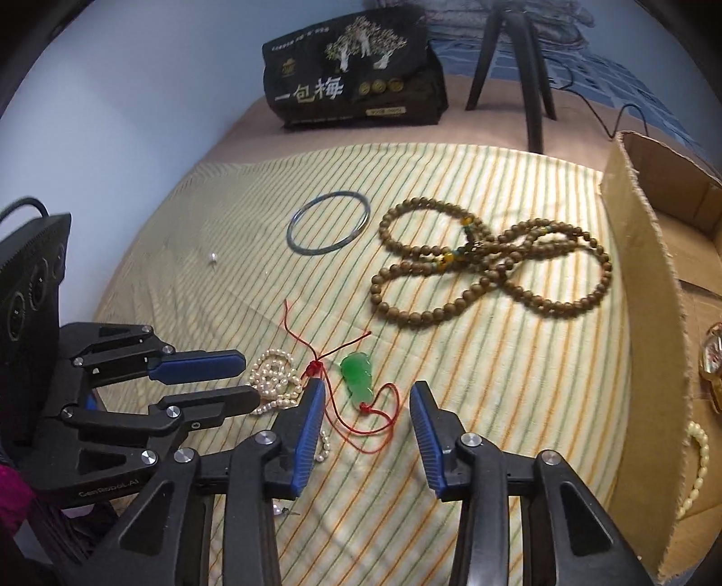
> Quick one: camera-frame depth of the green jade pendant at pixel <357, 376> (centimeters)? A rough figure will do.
I'd say 15 cm.
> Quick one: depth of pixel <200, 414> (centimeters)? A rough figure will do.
I'd say 11 cm.
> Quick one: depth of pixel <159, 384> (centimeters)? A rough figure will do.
I'd say 20 cm.
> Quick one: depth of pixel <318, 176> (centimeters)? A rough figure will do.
I'd say 25 cm.
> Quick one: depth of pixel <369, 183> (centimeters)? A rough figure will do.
I'd say 22 cm.
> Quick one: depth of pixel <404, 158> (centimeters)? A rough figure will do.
I'd say 22 cm.
